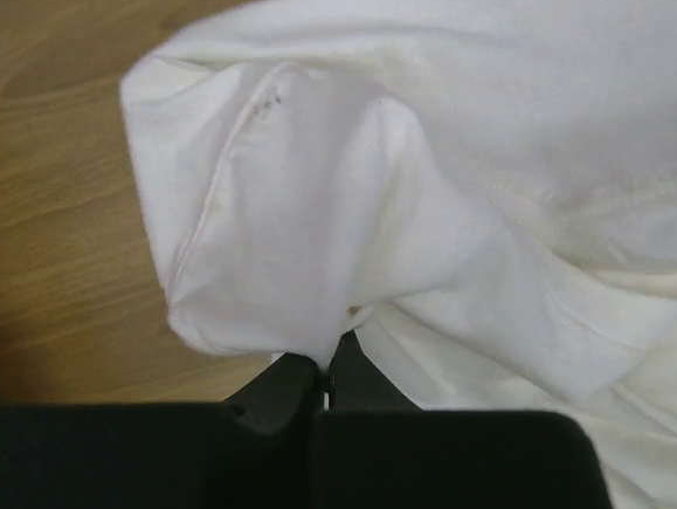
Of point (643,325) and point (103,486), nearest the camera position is point (103,486).
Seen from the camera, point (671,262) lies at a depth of 0.170 m.
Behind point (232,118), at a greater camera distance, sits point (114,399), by 0.075 m.
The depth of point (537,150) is 0.193 m.
